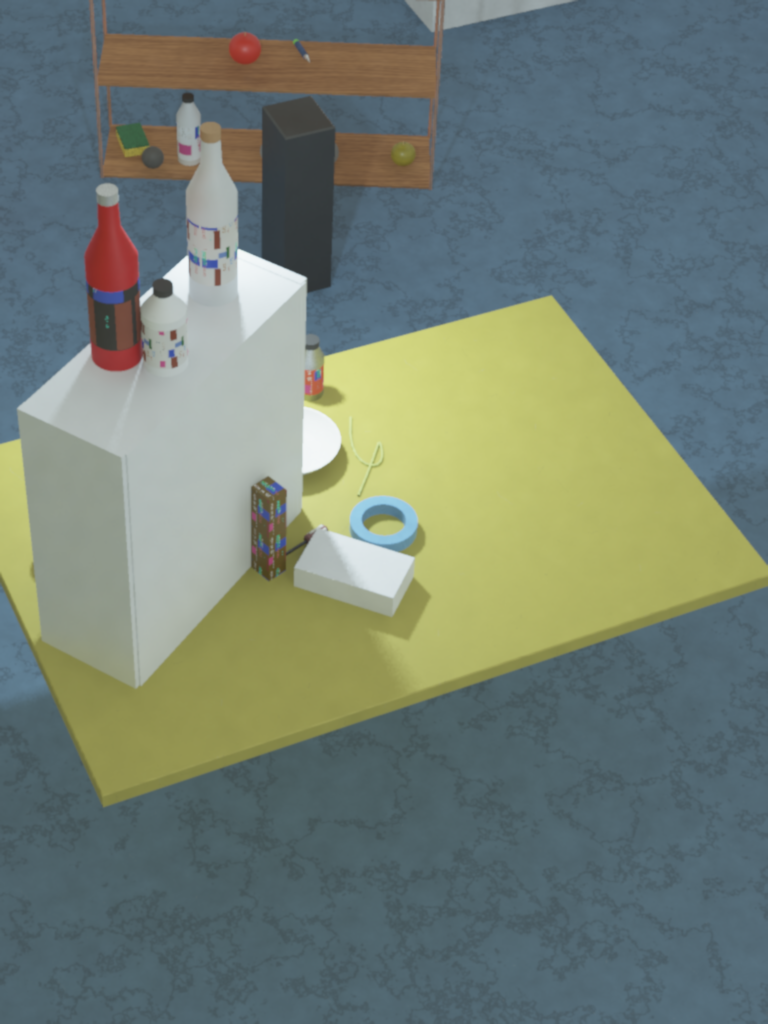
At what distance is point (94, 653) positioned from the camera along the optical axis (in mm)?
3375

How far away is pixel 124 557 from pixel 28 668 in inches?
45.08

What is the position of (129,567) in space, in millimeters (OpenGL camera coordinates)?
(-379, -83, -3181)

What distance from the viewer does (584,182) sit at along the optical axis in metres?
5.47

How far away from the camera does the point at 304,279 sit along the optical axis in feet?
10.89

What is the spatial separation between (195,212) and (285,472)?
558 millimetres

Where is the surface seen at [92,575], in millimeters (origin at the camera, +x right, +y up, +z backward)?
(-442, -96, -3242)

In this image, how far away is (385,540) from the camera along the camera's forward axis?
3595 mm

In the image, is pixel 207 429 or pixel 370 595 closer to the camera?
pixel 207 429

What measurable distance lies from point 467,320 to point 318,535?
0.68 meters

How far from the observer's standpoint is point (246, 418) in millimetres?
3325

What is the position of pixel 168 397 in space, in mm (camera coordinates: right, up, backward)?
(-314, 167, -3113)

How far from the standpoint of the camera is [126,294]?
305.4cm

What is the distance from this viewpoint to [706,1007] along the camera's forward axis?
3.75m

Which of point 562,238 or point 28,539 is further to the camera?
point 562,238

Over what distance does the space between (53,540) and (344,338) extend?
1.85m

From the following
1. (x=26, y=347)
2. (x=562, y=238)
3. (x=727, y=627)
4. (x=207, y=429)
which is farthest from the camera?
(x=562, y=238)

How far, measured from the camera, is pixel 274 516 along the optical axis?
3452mm

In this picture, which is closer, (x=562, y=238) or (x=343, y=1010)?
(x=343, y=1010)

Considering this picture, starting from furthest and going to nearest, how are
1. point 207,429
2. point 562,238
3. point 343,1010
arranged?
point 562,238
point 343,1010
point 207,429

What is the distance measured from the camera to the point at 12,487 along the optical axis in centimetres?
368.1

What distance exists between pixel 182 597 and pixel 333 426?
53.6 cm

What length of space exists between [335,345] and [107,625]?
5.868 ft
